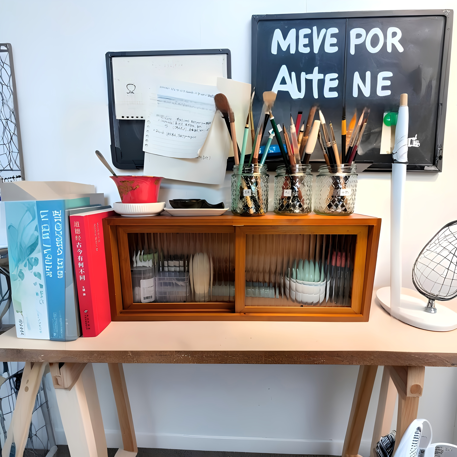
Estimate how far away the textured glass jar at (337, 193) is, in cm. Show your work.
Opposite edges: (334, 164), (334, 215)
Physical span across the view ≈ 12.8 cm
Span in the image = 215 − 164 = 51 px
Focal length ≈ 250 px
Distance from the camera = focal length × physical span / span in the image = 250 × 12.8 / 51 = 62.7 cm
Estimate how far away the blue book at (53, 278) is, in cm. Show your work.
Opposite edges: (50, 200), (51, 339)
Physical span across the view ≈ 30.7 cm
Span in the image = √((51 − 50)² + (339 − 200)²) = 139 px
Distance from the camera = focal length × physical span / span in the image = 250 × 30.7 / 139 = 55.2 cm
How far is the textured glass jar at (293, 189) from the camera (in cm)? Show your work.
Opposite edges: (295, 164), (295, 215)
Physical span across the view ≈ 13.0 cm
Span in the image = 215 − 164 = 51 px
Distance from the camera = focal length × physical span / span in the image = 250 × 13.0 / 51 = 63.7 cm
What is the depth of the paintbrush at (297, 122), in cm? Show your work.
Opposite edges: (301, 111), (296, 134)
Physical span across the view ≈ 6.0 cm
Span in the image = √((301 − 296)² + (134 − 111)²) = 24 px
Distance from the camera = focal length × physical span / span in the image = 250 × 6.0 / 24 = 62.5 cm
